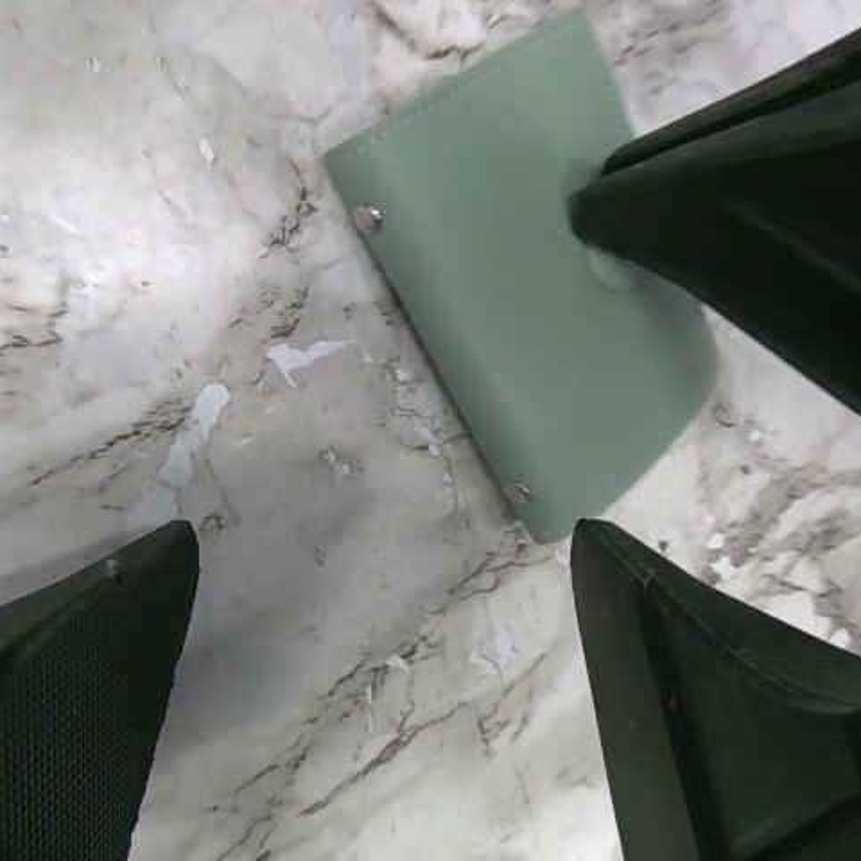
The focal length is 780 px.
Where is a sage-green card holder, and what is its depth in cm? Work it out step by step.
Location: (569, 348)
Edge pixels: (448, 80), (656, 455)
Size in the image = √((656 − 448)² + (455 − 80)²) = 429 px
Real size ≈ 10.6 cm
Depth = focal length × real size / size in the image = 780 × 10.6 / 429 = 19.3 cm
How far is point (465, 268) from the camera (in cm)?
17.0
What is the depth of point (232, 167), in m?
0.155
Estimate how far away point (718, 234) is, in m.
0.159
